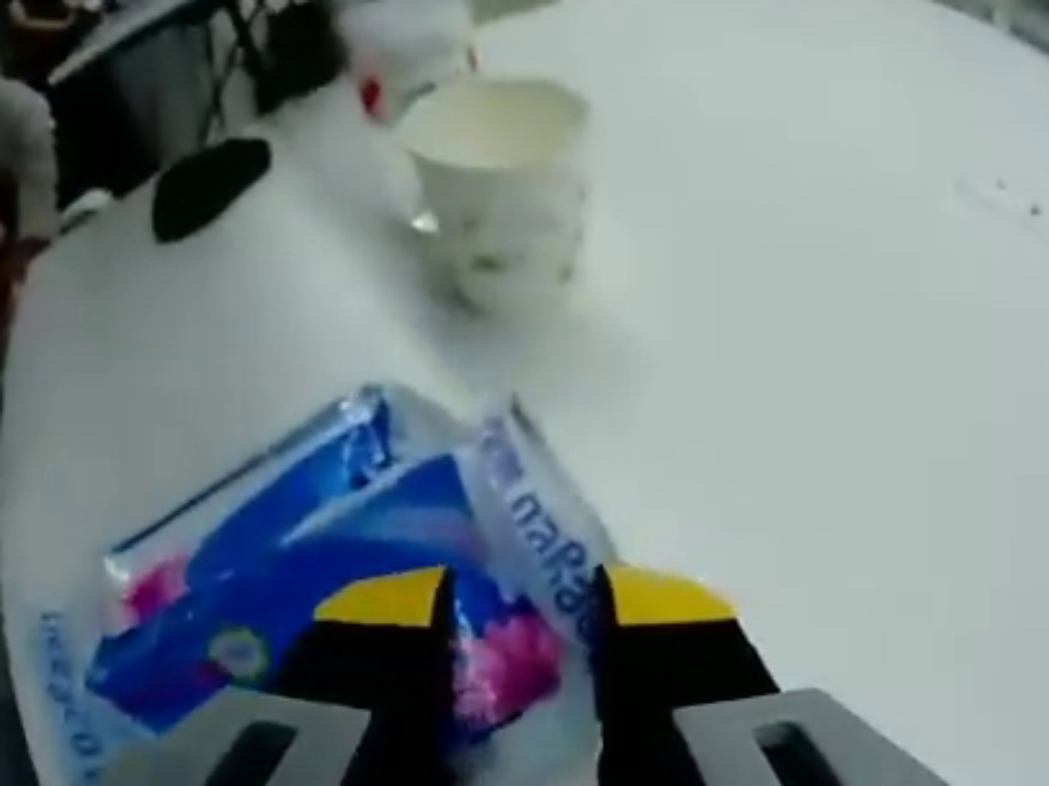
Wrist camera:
Determine the physical width of the paper cup @ [493, 145]. Measure in cm. Digits only.
5.5

Longest visible extent of the paper cup @ [493, 145]? Measure in cm. Digits only.
9.2

